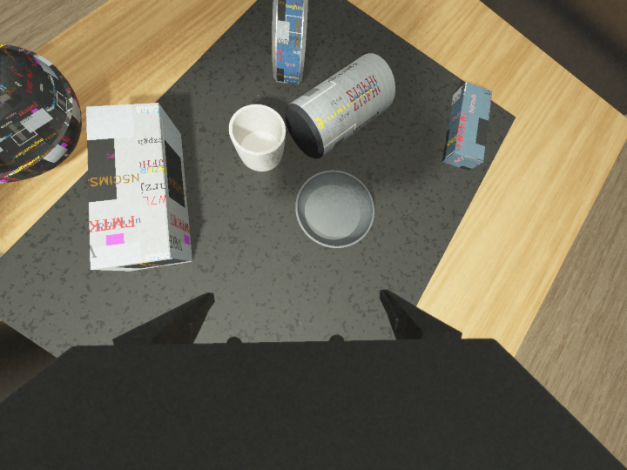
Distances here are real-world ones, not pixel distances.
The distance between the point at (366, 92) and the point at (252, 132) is 139 millimetres.
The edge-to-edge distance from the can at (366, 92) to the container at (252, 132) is 10 millimetres.
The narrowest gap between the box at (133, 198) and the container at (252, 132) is 62 millimetres.
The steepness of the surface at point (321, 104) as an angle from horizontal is 1 deg.
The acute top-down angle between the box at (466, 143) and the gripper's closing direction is 74 deg.
